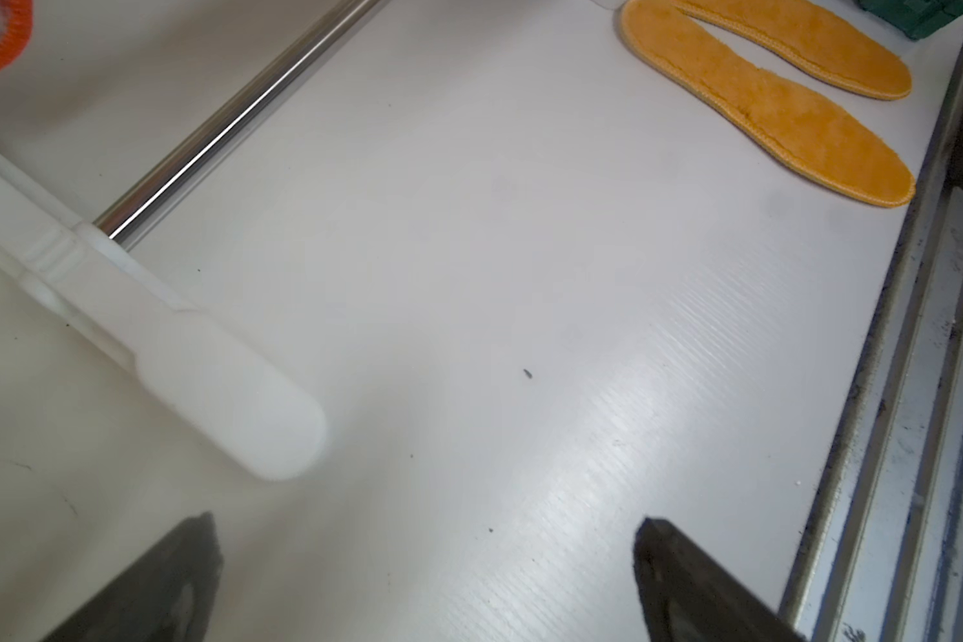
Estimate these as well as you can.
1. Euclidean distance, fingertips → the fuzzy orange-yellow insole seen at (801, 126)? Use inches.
around 14.8in
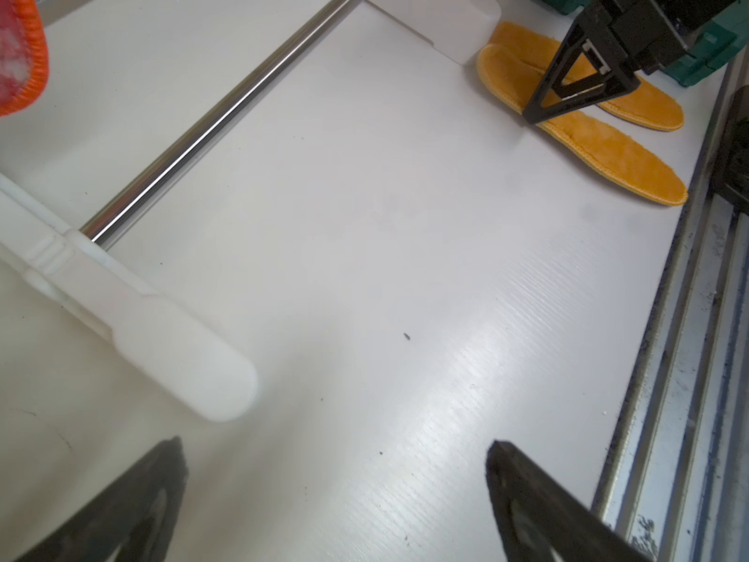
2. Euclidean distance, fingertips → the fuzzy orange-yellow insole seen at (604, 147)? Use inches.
around 14.9in
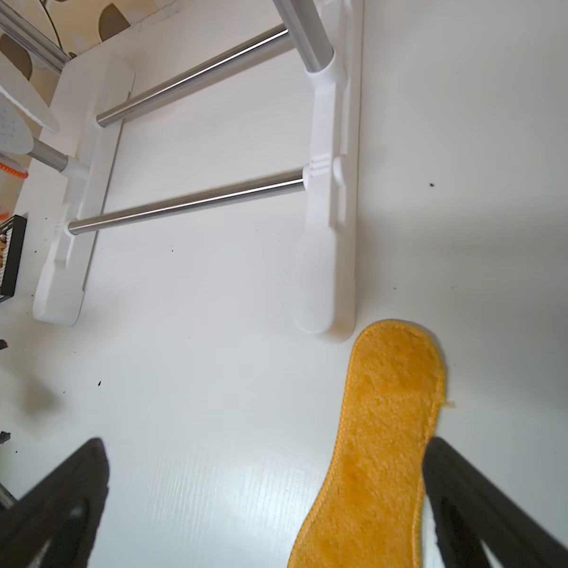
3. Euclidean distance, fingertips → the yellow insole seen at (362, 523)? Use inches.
around 6.0in
